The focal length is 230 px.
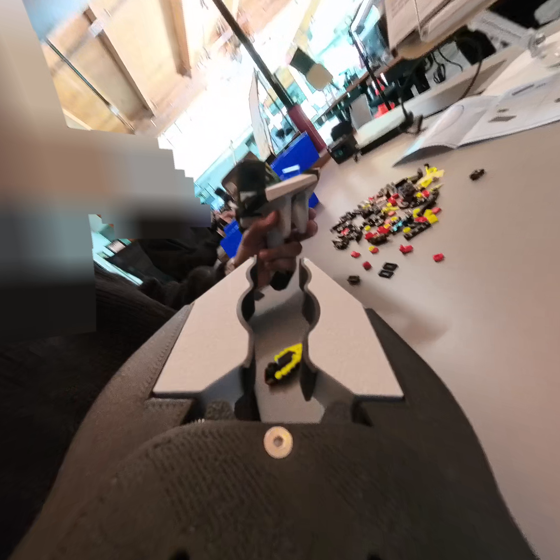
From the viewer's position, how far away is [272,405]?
245 millimetres

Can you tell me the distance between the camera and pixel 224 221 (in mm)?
1135

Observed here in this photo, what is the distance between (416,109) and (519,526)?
765 mm

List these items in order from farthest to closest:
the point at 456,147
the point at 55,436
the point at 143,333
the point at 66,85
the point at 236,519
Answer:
the point at 66,85
the point at 456,147
the point at 143,333
the point at 55,436
the point at 236,519

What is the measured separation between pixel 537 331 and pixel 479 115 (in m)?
0.37

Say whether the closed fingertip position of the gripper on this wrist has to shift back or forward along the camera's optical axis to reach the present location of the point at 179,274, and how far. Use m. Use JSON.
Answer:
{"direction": "forward", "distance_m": 1.002}

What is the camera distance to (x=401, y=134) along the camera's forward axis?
1.793 feet

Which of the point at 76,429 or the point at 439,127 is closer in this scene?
the point at 76,429

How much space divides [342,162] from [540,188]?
618 millimetres

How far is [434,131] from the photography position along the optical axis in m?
0.38

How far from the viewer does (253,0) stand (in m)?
4.81

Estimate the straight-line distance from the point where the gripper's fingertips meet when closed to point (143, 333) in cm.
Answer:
23.7

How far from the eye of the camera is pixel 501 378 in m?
0.14

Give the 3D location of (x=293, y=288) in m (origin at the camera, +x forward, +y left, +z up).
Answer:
(0.394, -0.023, -0.015)

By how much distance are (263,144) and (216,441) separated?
1551mm

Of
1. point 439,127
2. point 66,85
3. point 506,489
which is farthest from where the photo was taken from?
point 66,85

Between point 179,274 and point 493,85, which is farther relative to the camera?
point 179,274

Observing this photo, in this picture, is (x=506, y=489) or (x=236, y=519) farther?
(x=506, y=489)

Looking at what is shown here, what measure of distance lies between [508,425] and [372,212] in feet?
1.04

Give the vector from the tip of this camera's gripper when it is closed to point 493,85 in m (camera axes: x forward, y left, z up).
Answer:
(0.231, -0.348, 0.304)

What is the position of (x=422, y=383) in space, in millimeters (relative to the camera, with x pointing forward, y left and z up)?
(66, -40, -29)

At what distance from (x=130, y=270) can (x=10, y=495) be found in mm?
1220

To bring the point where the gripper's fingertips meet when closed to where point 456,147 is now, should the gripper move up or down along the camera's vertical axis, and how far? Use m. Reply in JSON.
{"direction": "up", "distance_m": 0.177}

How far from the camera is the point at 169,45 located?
4301mm

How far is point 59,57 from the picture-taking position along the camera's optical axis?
114.57 inches

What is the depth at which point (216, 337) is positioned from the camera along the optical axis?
0.08 m

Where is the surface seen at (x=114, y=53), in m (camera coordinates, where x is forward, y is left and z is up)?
(3.427, 2.419, 3.308)
